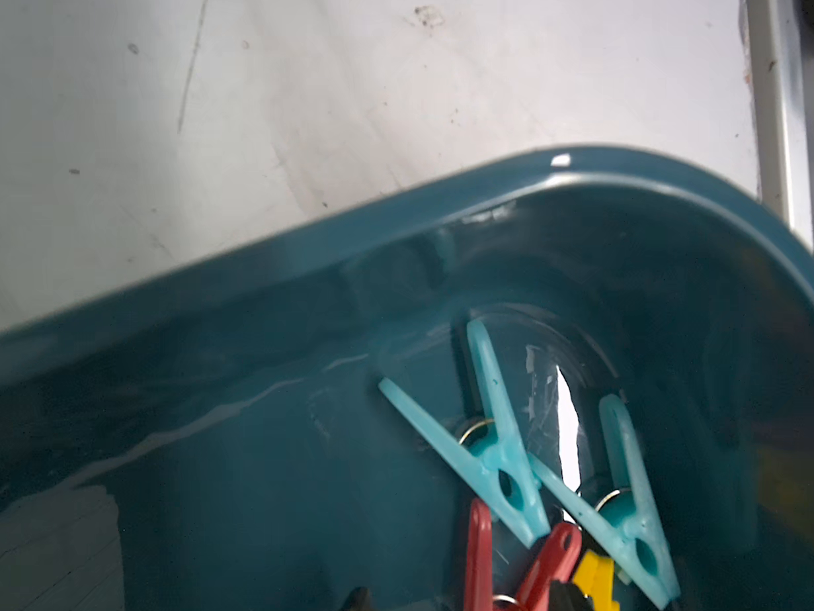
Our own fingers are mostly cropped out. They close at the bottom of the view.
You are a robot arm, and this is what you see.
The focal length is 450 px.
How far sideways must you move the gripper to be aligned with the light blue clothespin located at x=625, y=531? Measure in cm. Right: 4.5 centimetres.
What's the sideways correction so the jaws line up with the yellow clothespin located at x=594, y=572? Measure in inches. Right: 1.5 inches.
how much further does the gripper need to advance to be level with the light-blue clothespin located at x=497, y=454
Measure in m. 0.026 metres.
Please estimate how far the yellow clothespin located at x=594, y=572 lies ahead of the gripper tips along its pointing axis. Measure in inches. 0.8 inches.
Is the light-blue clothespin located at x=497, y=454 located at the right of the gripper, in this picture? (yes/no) Yes.
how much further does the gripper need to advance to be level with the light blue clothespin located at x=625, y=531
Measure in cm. 2.2 centimetres.
